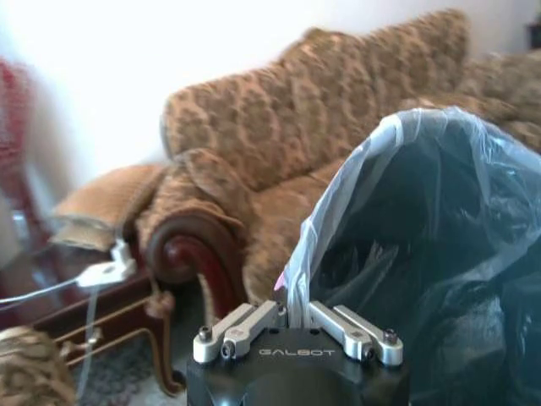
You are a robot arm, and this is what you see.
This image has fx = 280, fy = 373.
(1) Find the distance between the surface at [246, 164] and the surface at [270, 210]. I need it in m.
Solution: about 0.32 metres
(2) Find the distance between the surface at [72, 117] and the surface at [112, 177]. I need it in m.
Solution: about 0.44 metres
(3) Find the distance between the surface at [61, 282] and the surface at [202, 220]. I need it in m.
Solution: about 0.68 metres
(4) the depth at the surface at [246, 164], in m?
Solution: about 1.56 metres
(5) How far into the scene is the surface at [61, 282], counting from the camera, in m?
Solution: about 1.16 metres
